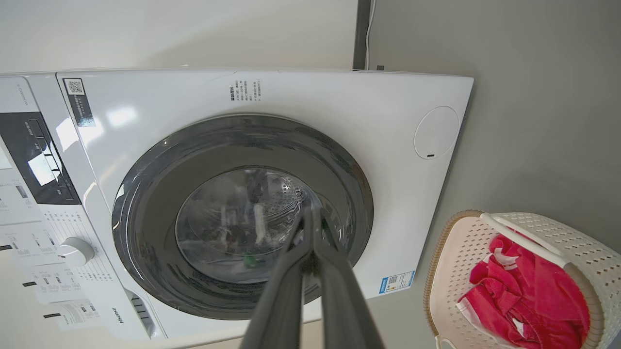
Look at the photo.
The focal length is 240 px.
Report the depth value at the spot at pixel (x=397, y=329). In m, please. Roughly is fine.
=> Somewhere near 0.79 m.
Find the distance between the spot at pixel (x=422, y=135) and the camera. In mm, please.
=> 451 mm, roughly.
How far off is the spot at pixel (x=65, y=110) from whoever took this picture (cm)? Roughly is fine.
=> Around 30 cm.
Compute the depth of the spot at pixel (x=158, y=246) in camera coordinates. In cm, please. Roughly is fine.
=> Around 42 cm.
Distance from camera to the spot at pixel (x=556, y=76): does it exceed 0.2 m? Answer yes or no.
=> yes
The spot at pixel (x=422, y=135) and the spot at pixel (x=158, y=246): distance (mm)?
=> Around 530 mm, point to point.
